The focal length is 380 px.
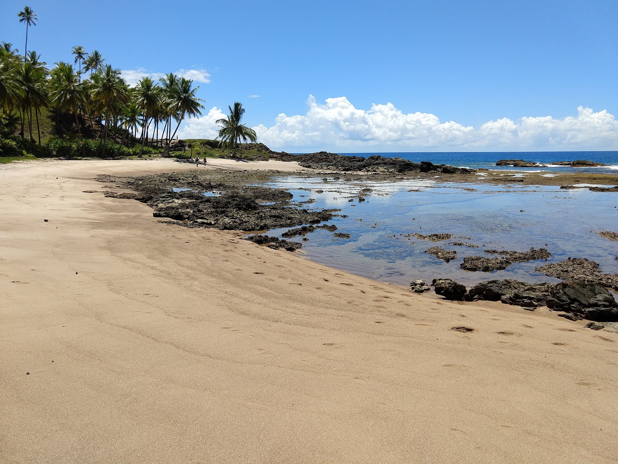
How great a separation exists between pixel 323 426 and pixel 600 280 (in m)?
8.81

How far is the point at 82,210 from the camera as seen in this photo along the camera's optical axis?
13094 millimetres

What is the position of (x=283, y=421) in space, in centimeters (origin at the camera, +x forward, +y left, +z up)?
(297, 20, -148)

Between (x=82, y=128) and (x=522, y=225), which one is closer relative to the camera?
(x=522, y=225)

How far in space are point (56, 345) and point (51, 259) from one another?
3794 mm

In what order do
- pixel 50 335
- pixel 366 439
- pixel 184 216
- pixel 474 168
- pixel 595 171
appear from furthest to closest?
pixel 474 168
pixel 595 171
pixel 184 216
pixel 50 335
pixel 366 439

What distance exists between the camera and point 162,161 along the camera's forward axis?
152ft

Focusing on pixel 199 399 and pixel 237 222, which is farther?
pixel 237 222

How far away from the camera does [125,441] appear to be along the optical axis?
2643 mm

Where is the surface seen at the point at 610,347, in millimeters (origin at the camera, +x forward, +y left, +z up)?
(5043, -3998, -1531)

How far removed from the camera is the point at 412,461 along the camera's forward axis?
2.64 m

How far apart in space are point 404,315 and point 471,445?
126 inches

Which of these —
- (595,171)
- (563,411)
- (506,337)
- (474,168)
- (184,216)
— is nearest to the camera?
(563,411)

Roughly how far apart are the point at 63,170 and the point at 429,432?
32.5m

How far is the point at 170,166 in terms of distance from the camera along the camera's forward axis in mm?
42875

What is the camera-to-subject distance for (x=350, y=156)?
249ft

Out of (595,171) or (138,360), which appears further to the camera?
(595,171)

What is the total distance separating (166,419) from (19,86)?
49.5 meters

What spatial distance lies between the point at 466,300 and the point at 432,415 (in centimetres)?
491

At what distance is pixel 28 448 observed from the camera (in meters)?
2.51

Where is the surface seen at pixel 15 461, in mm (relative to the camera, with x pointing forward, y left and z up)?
(2402, 1856, -1450)

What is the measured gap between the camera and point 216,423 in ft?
9.48

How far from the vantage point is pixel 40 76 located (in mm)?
42750
